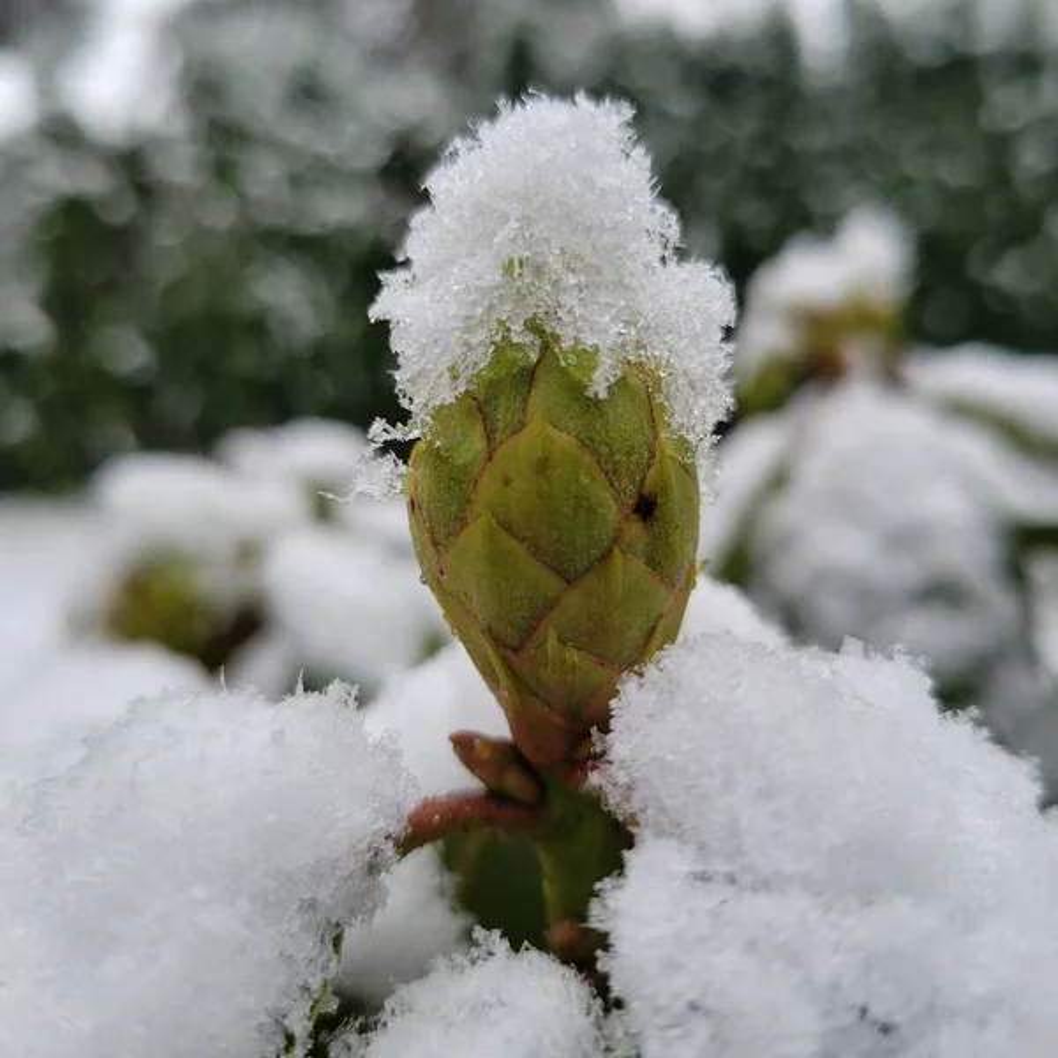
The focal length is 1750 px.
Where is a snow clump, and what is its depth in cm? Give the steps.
Pixel: (556, 265)
Opposite edges: (415, 219), (732, 321)
Apparent size = √((732 − 415)² + (321 − 219)²) = 333 px
True size ≈ 2.4 cm
Distance = focal length × true size ÷ apparent size = 1750 × 2.4 ÷ 333 = 12.6 cm
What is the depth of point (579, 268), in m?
0.12
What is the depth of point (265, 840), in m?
0.12
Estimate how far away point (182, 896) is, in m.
0.12
